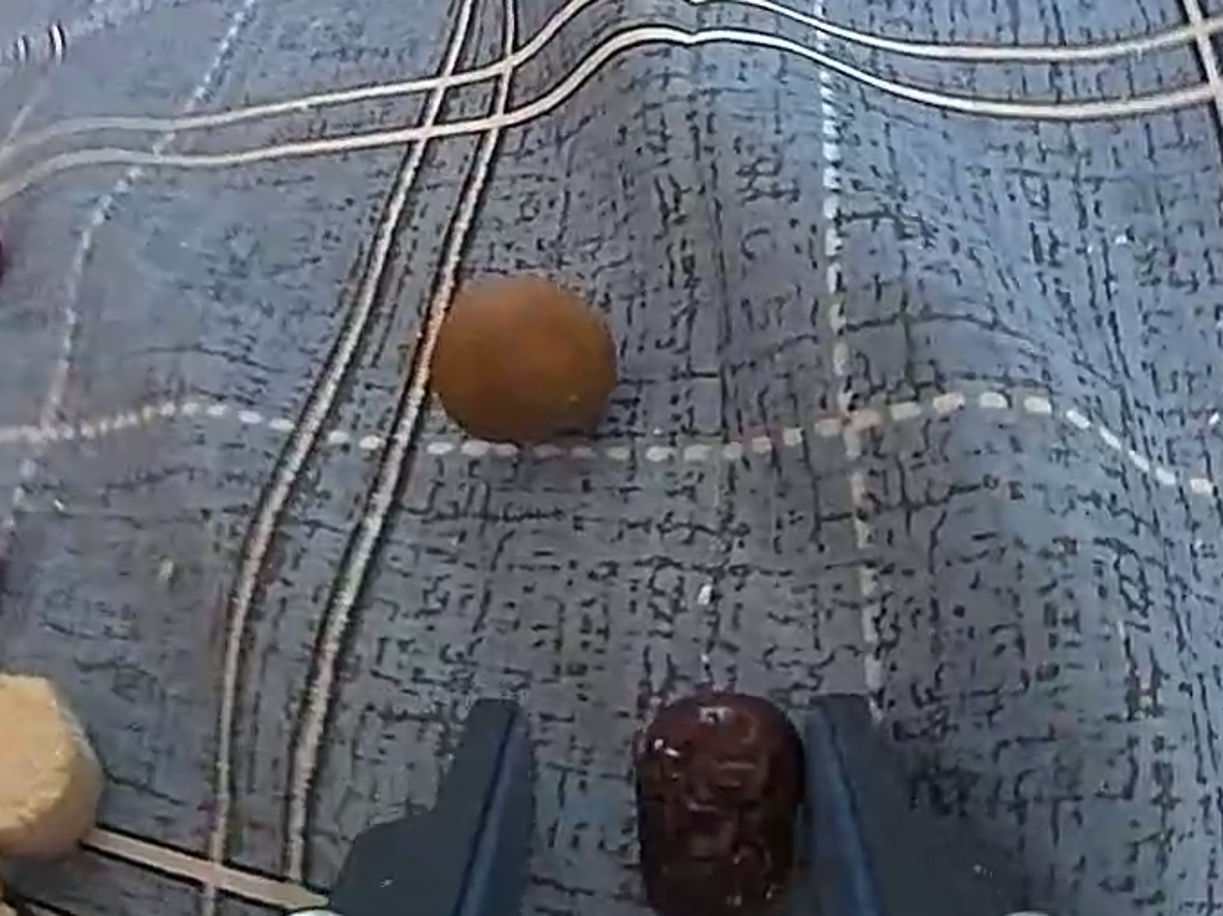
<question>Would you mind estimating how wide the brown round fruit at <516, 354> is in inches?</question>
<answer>Somewhere near 1.0 inches.</answer>
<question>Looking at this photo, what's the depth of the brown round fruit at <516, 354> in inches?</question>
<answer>About 5.9 inches from the camera.</answer>
